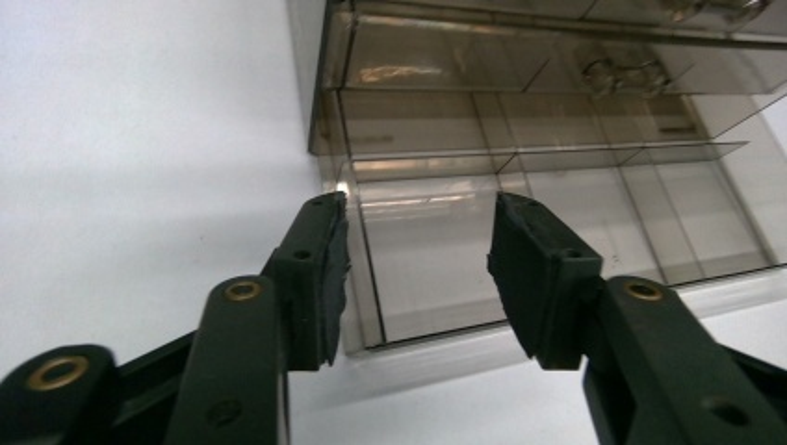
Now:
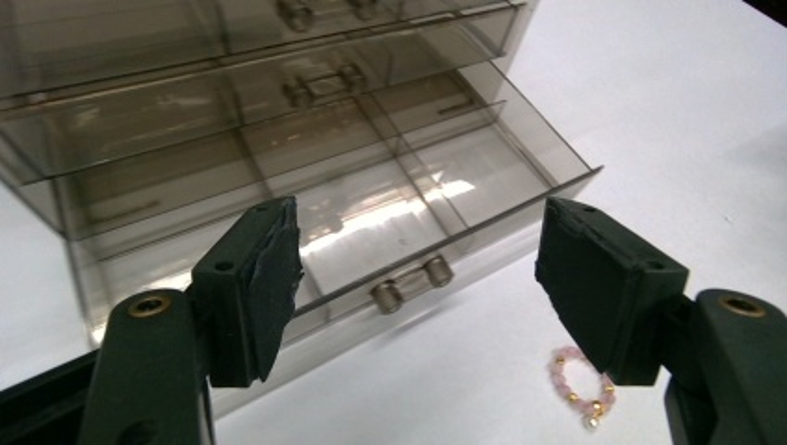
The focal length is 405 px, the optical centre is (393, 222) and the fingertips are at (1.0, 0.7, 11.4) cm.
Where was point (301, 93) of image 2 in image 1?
[608, 79]
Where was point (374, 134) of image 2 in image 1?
[598, 133]
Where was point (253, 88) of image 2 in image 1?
[553, 57]
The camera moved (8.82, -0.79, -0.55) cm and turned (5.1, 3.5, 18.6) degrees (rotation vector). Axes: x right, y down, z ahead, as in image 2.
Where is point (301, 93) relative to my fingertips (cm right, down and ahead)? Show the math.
Match in image 1: (608, 79)
Lens distortion: small
With the camera's turn undone = (608, 79) rotated by (-5.1, -3.5, -18.6) degrees = (524, 68)
Disparity in x = 524 - 301 = 223 px
Pixels from centre = 524 - 393 = 131 px
Depth = (focal length · move right - pixels from centre · move ahead) / disparity = (405 · 8.82 - 131 · (-0.55)) / 223 = (3572.1 - (-72.05)) / 223 = 3644.15 / 223 = 16.3 cm
Right of the camera = (x - centre x) · depth / focal length = (301 - 393) · 16.3 / 405 = -3.7 cm
Down from the camera = (y - centre y) · depth / focal length = (93 - 222) · 16.3 / 405 = -5.2 cm
From the fingertips = (right, down, depth) - fingertips = (-3.7, -5.2, 16.3) - (1.0, 0.7, 11.4) = (-4.7, -5.9, 4.9) cm
Between the fingers? no
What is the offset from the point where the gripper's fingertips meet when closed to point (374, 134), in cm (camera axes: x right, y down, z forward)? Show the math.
Match in image 1: (598, 133)
Lens distortion: small
With the camera's turn undone = (598, 133) rotated by (-5.1, -3.5, -18.6) degrees = (533, 118)
Disparity in x = 533 - 374 = 159 px
Pixels from centre = 533 - 393 = 140 px
Depth = (focal length · move right - pixels from centre · move ahead) / disparity = (405 · 8.82 - 140 · (-0.55)) / 159 = (3572.1 - (-77)) / 159 = 3649.1 / 159 = 23.0 cm
Right of the camera = (x - centre x) · depth / focal length = (374 - 393) · 23.0 / 405 = -1.1 cm
Down from the camera = (y - centre y) · depth / focal length = (134 - 222) · 23.0 / 405 = -5.0 cm
From the fingertips = (right, down, depth) - fingertips = (-1.1, -5.0, 23.0) - (1.0, 0.7, 11.4) = (-2.1, -5.7, 11.6) cm
Between the fingers? no
